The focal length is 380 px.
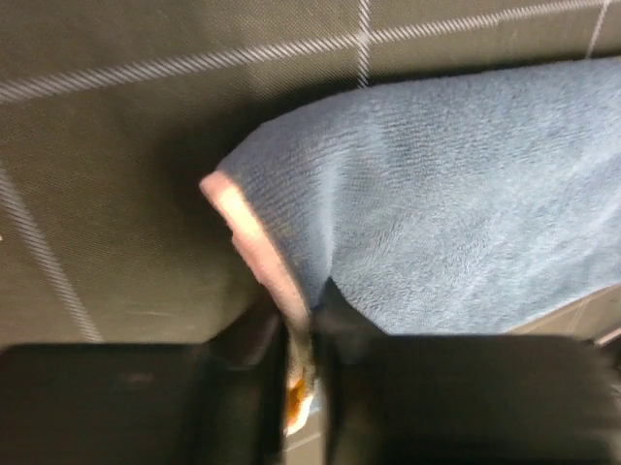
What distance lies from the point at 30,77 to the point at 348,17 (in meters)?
0.082

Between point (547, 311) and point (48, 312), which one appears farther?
point (547, 311)

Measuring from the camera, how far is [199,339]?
0.490 feet

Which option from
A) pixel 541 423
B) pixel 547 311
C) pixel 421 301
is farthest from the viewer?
pixel 547 311

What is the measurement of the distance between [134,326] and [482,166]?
14.0cm

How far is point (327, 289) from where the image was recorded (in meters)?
0.121

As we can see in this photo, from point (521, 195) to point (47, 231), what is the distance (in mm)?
175

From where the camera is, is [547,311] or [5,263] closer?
[5,263]

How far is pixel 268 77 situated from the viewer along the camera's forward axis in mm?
108

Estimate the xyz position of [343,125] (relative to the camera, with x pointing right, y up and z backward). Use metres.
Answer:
(0.010, 0.033, -0.114)

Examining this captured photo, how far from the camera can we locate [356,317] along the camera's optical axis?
3.82 inches

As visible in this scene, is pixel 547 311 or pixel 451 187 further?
pixel 547 311

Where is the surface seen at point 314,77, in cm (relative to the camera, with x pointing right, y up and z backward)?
(0.1, 4.7, -11.4)

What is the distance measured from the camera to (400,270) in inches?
6.30

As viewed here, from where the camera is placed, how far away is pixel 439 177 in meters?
0.139

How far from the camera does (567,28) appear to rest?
0.145 meters

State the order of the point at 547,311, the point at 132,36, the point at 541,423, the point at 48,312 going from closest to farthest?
1. the point at 541,423
2. the point at 132,36
3. the point at 48,312
4. the point at 547,311

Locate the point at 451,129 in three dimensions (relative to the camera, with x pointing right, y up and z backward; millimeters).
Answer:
(48, 36, -129)

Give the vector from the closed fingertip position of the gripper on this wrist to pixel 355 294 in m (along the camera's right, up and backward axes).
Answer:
(0.021, -0.006, -0.007)

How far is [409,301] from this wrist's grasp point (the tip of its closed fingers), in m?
0.054

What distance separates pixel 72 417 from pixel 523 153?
16.2cm

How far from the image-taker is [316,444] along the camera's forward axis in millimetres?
237

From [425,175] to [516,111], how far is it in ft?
0.135

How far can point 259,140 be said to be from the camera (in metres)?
0.107

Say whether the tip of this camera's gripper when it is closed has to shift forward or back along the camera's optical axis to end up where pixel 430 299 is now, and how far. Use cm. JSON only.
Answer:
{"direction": "forward", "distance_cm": 2.8}

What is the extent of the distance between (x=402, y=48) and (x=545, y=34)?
0.065 metres

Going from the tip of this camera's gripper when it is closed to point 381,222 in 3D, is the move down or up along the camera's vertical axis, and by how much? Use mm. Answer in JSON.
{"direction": "up", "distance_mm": 23}
